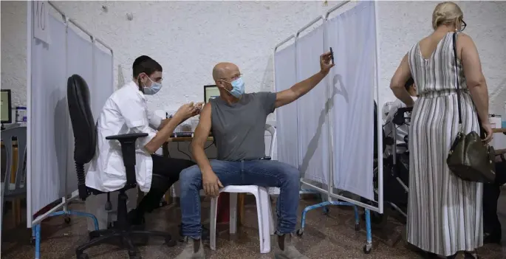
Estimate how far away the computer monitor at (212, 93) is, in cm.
312.5
